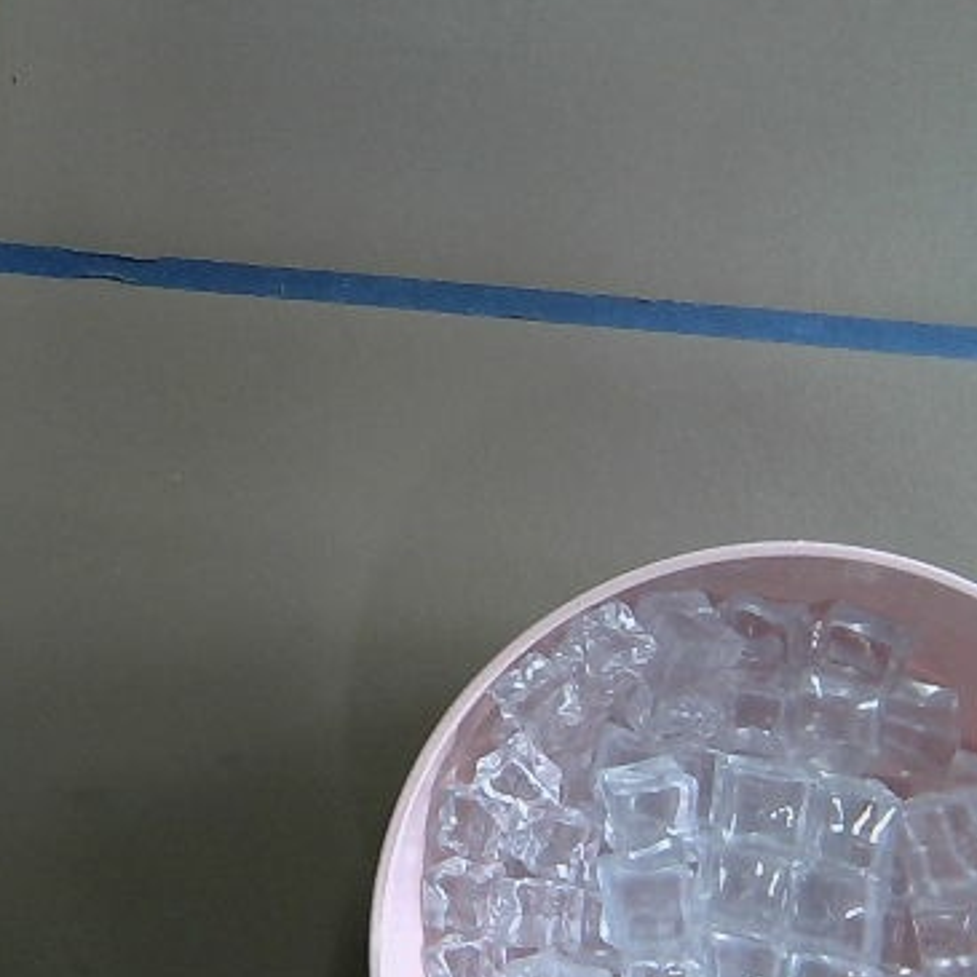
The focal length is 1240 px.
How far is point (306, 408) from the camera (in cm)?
40.1
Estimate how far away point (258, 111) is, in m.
0.400
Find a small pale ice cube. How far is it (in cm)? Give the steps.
Pixel: (464, 967)
Endpoints: (426, 975), (501, 975)
Size in pixels = 501 − 426 = 75 px
Physical size ≈ 2.1 cm
Depth = focal length × physical size ÷ size in pixels = 1240 × 2.1 ÷ 75 = 34.7 cm
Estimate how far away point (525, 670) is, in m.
0.342
